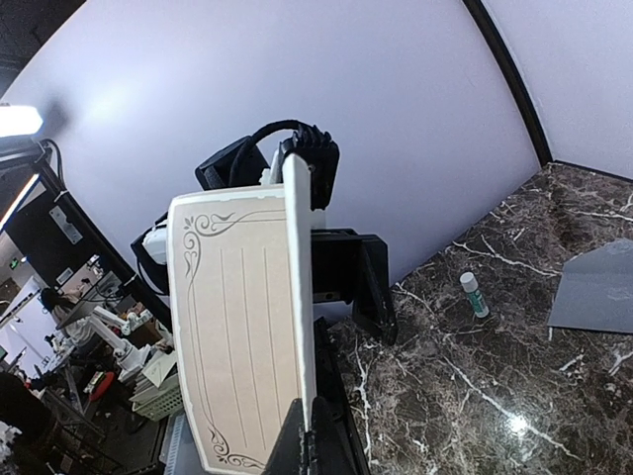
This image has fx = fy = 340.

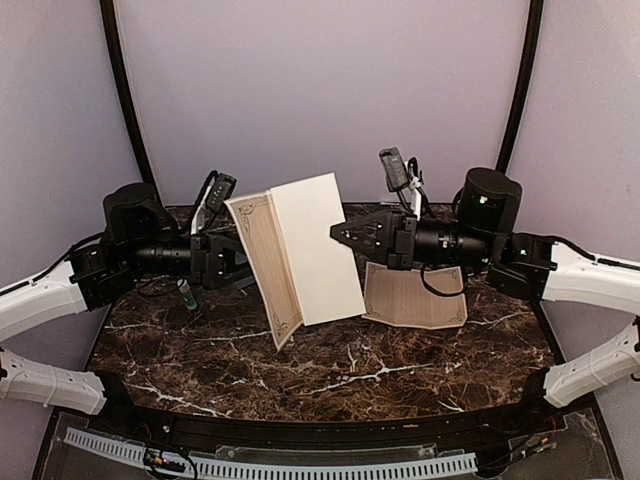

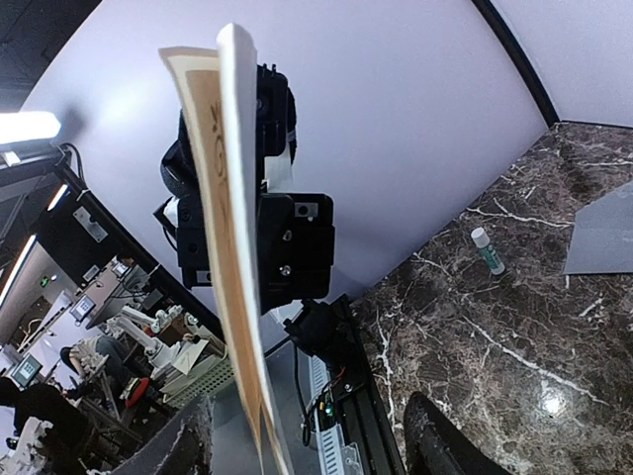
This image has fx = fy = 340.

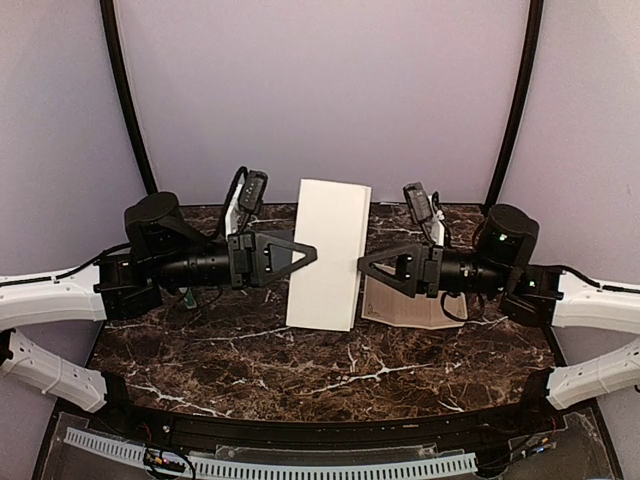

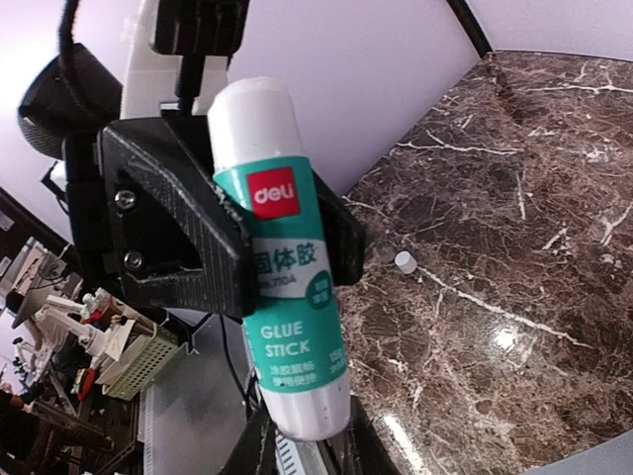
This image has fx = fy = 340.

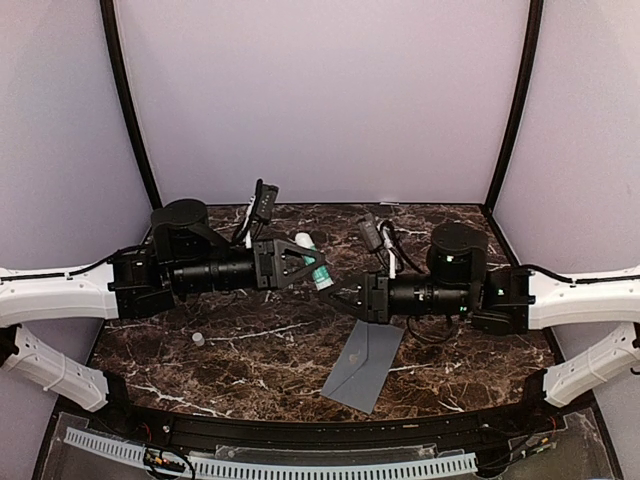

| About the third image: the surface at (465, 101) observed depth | 27.1 inches. |
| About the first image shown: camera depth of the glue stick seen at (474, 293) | 19.1 inches. |
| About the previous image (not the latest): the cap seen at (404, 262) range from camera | 17.4 inches. |
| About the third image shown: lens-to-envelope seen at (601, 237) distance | 14.6 inches. |
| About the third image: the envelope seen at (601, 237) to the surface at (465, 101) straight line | 17.9 inches. |
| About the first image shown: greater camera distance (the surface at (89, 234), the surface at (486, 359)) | The surface at (89, 234). |
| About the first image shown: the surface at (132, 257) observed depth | 27.5 inches. |
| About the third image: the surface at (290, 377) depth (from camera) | 27.4 inches. |
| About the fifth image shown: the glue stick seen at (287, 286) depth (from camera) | 2.7 inches. |
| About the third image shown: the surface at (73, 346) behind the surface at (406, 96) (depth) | 85.9 inches. |
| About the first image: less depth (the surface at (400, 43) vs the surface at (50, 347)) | The surface at (400, 43). |
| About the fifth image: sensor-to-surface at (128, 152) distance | 3.4 inches. |
